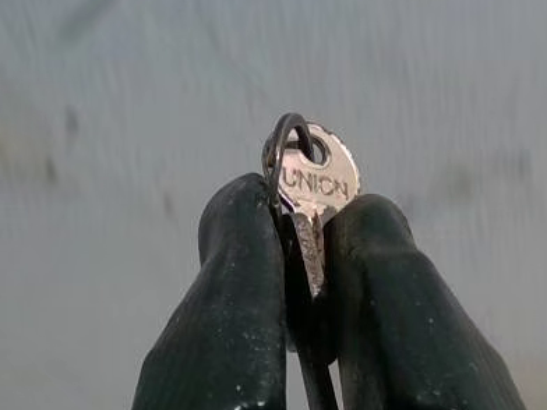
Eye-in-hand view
The depth of the surface at (396, 276) is 2.8 in.
A straight line from the surface at (396, 276) to the surface at (208, 106) would be 6.2 in long.
The camera's distance to the surface at (46, 382) comes out to 10.4 in.
Along the camera's viewing axis, the surface at (204, 7) is 8.0 in out.
